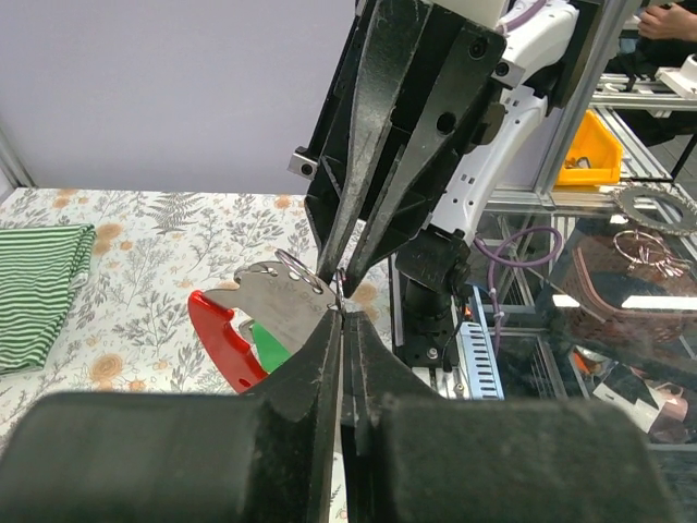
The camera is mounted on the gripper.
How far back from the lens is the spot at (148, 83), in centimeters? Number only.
70.8
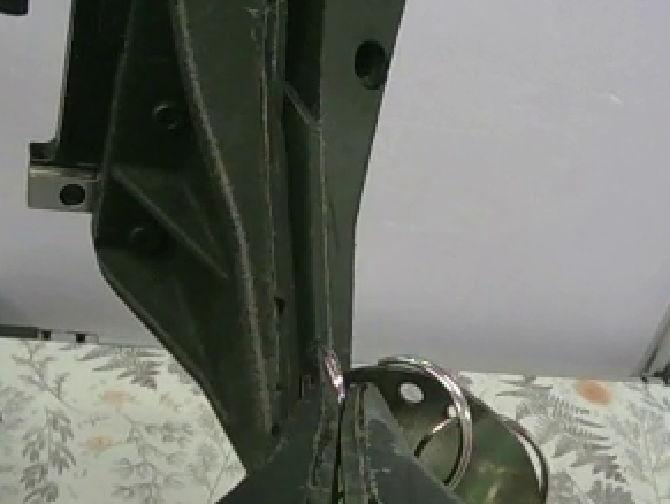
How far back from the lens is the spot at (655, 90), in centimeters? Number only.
85.5
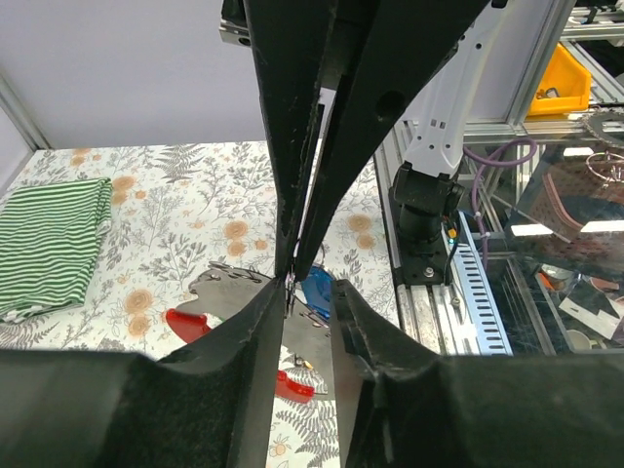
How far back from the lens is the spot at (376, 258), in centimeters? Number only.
57.3
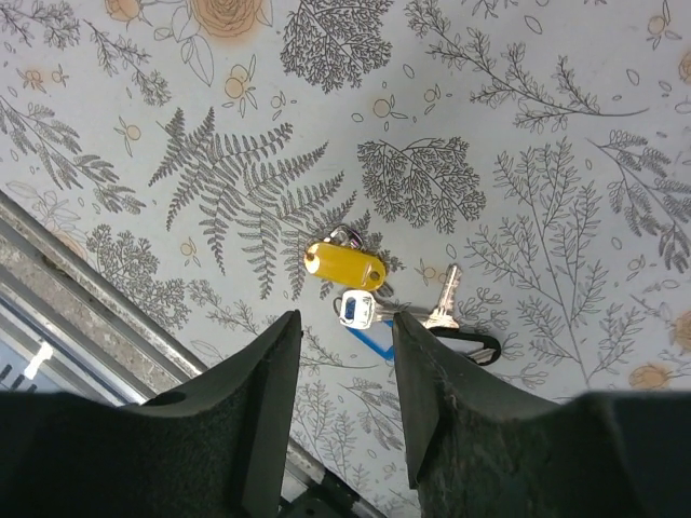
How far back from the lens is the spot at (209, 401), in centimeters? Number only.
6.8
